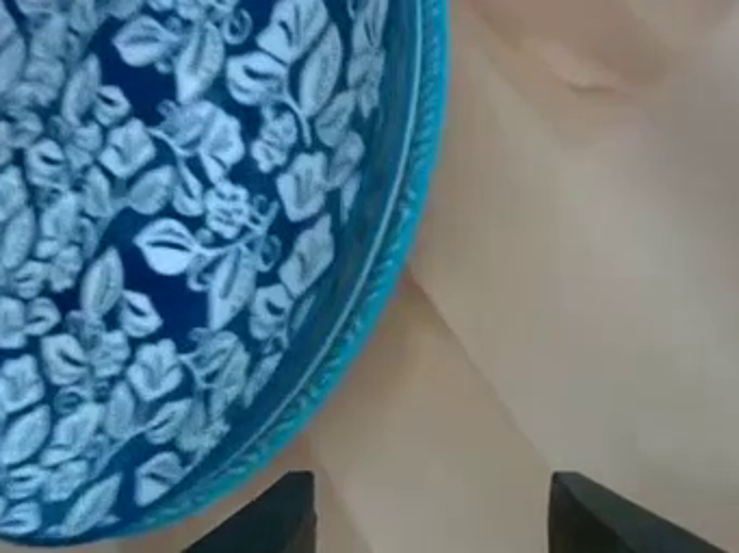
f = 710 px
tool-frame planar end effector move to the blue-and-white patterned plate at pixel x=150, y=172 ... 71 mm to the left, 43 mm up
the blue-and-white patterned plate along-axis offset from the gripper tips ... 89 mm
